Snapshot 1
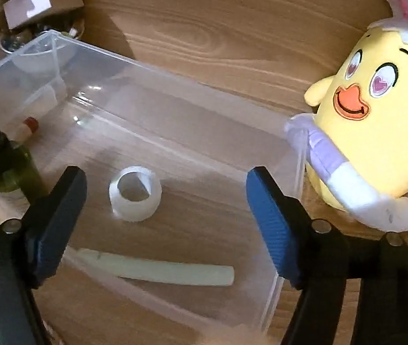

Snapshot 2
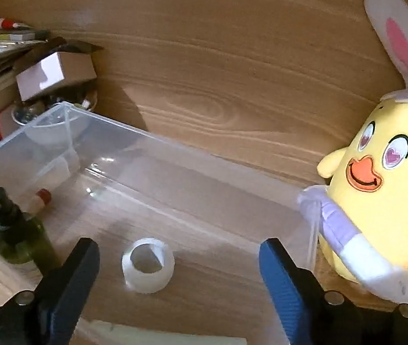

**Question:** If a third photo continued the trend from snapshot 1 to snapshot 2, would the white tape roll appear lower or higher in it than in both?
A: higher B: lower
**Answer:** B

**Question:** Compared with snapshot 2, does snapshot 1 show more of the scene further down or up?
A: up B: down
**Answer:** B

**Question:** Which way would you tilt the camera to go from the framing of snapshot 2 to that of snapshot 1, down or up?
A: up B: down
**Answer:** B

